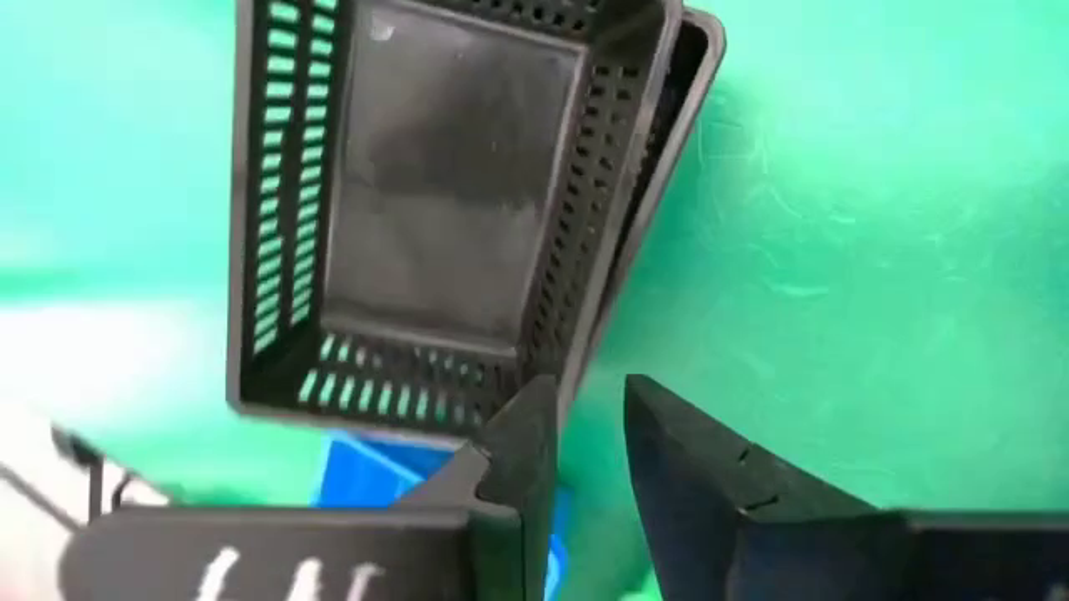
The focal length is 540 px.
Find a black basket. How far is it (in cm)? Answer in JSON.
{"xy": [443, 117], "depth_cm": 21.8}
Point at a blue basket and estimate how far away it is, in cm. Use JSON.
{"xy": [354, 461], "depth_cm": 25.3}
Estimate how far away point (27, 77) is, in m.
0.358
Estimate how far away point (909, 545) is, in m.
0.036
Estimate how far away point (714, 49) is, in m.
0.151
